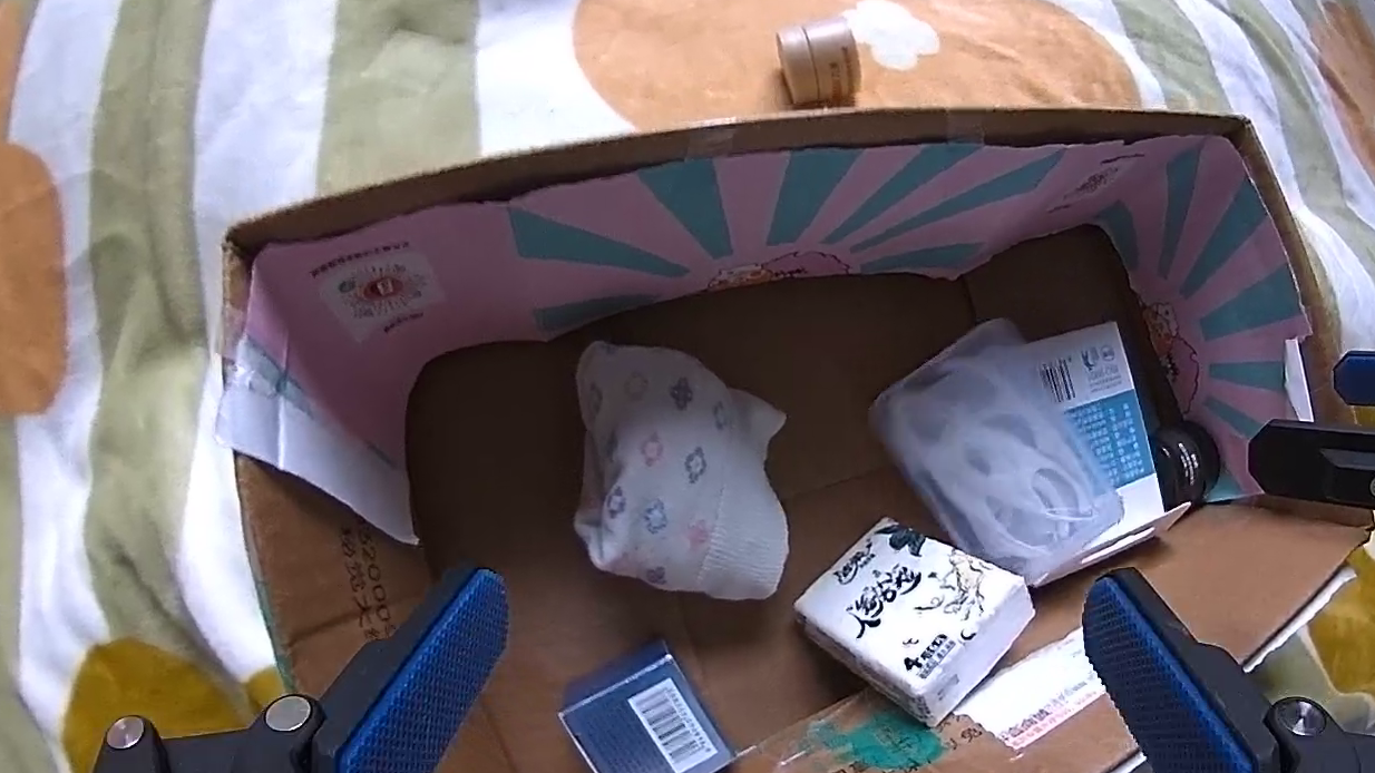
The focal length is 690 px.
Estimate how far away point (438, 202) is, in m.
0.134
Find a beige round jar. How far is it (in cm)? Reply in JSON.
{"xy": [820, 62], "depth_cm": 25.9}
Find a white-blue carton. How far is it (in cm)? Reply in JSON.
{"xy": [1104, 407], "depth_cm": 25.8}
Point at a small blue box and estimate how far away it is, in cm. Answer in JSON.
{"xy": [645, 723], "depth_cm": 20.1}
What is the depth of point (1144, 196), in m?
0.259
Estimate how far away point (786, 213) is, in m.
0.194
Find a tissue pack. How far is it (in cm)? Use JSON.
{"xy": [914, 612], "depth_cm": 21.4}
